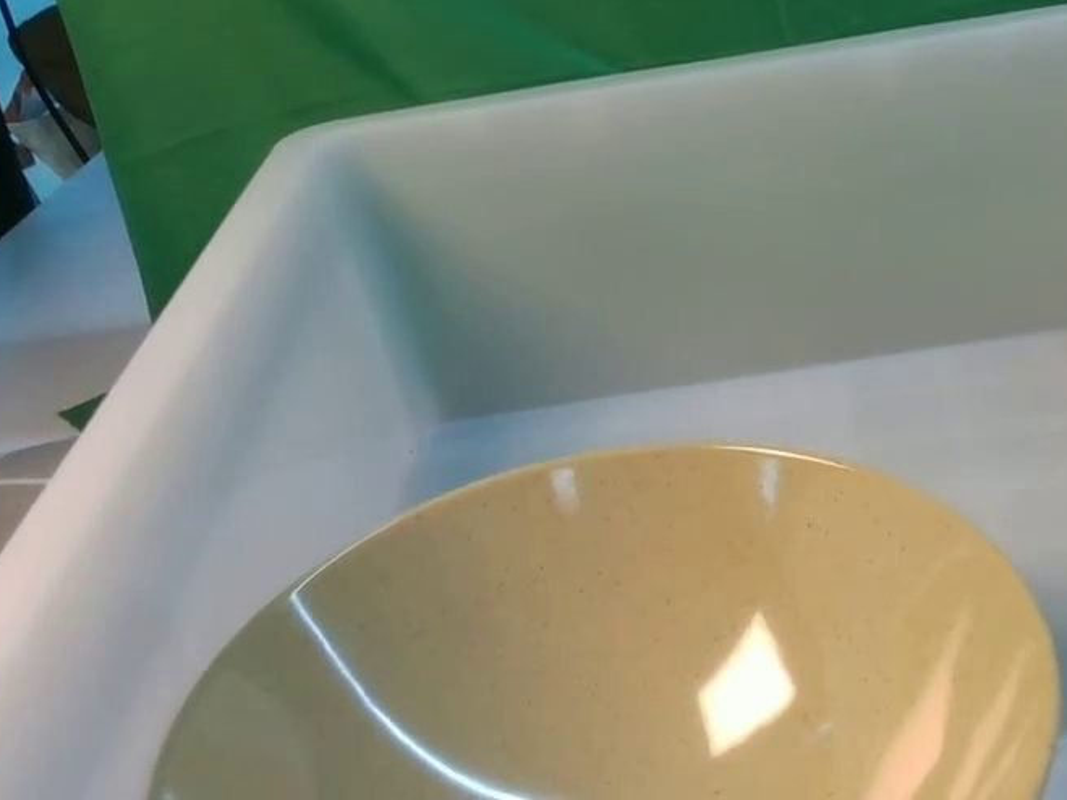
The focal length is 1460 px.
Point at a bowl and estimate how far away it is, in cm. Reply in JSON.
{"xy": [697, 619], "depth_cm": 44.9}
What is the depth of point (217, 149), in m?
0.719
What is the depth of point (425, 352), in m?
0.690
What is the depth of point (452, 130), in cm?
65.5
